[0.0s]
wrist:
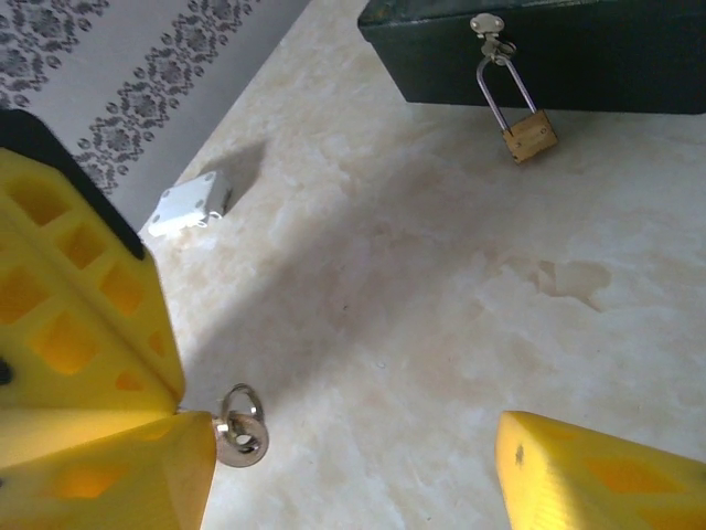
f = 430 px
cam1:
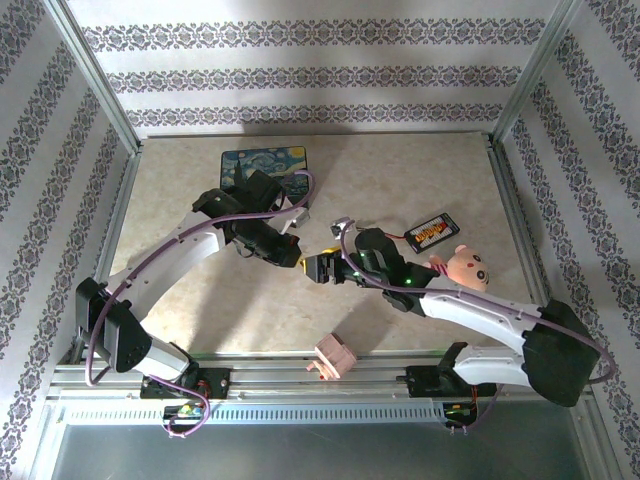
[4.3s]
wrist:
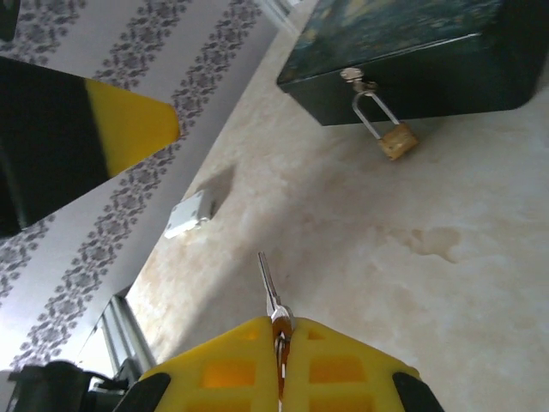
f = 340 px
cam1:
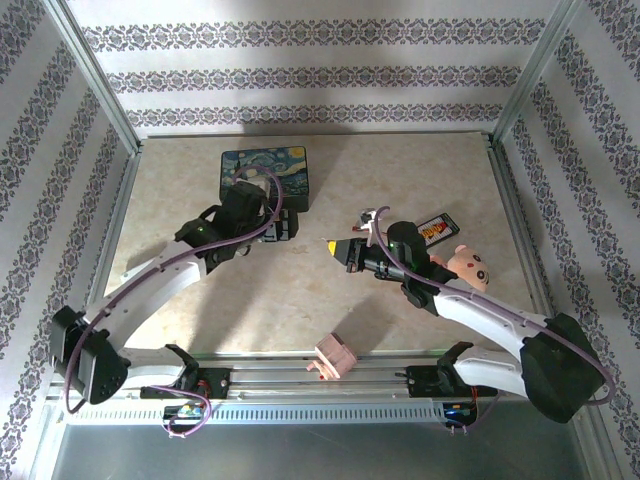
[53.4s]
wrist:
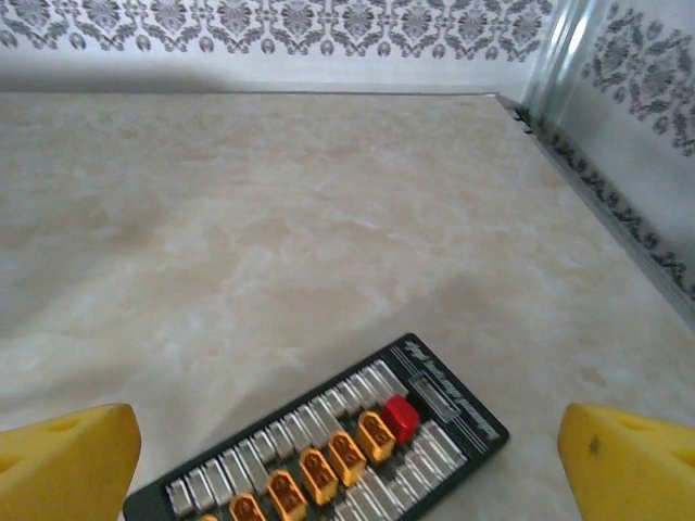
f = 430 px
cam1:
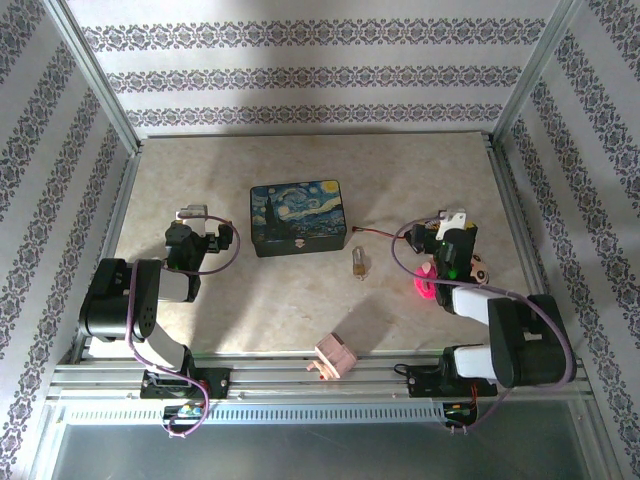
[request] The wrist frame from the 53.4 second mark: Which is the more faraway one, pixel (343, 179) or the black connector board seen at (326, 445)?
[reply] pixel (343, 179)
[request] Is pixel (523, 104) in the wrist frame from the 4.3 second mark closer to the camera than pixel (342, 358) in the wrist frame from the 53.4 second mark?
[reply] Nope.
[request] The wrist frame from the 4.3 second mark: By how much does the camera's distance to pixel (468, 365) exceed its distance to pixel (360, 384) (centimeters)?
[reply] 14.9
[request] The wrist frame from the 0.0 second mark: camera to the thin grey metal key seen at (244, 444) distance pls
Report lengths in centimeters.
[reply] 10.1
